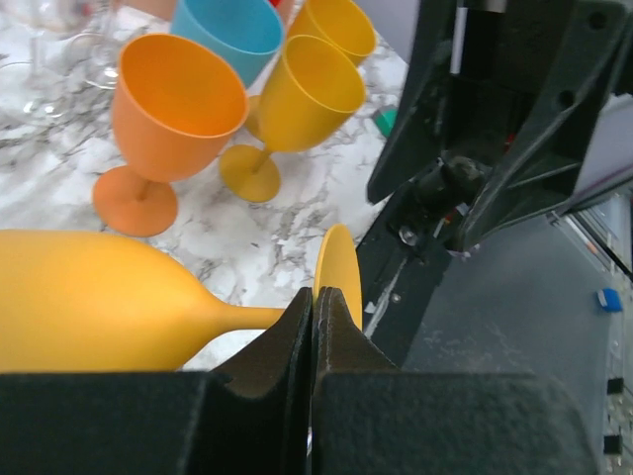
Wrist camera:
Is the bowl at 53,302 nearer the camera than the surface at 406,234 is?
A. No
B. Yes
B.
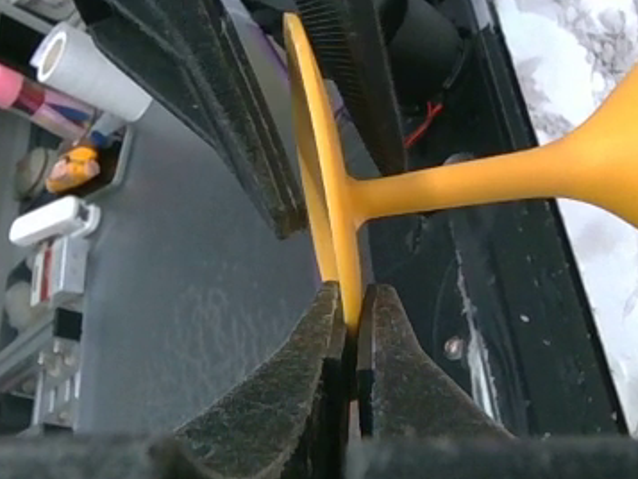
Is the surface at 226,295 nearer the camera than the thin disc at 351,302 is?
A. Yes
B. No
B.
